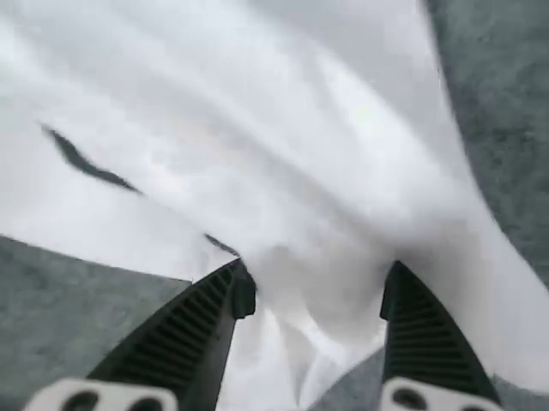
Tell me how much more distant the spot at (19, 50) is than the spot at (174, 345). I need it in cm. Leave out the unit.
4.2
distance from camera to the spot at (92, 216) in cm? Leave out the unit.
16.1
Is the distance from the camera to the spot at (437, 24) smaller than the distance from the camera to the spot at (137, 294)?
Yes.
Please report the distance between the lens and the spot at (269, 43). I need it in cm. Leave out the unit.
12.8
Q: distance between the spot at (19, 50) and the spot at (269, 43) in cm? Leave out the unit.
8.5
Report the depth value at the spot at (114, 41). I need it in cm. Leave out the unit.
13.1
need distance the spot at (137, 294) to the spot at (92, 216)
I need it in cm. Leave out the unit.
4.3
